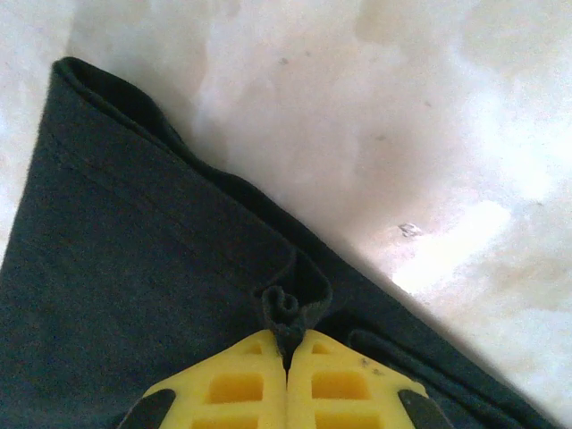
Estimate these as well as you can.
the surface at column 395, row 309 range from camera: 113 millimetres
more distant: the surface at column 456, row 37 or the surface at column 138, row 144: the surface at column 138, row 144
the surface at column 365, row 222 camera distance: 107 millimetres
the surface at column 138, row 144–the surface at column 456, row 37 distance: 90 millimetres
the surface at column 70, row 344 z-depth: 146 millimetres
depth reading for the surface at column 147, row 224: 116 millimetres
